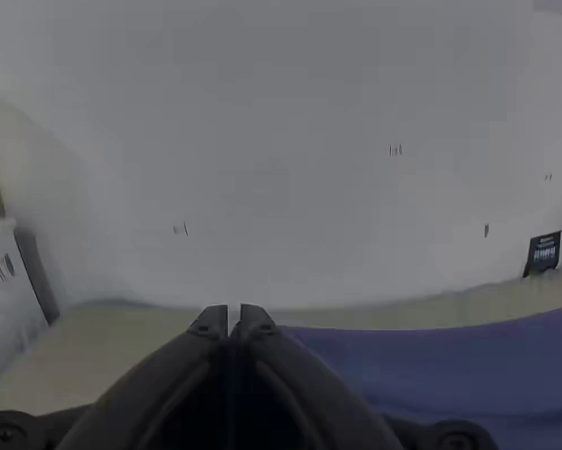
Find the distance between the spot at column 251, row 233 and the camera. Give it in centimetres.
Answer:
94.0 centimetres
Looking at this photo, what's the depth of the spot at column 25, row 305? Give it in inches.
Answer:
34.2 inches
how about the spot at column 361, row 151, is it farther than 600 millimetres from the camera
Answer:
Yes
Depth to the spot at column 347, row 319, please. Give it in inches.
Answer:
36.2 inches
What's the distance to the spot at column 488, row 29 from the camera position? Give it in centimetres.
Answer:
70.0 centimetres
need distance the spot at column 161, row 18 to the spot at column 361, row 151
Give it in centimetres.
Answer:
67.0 centimetres
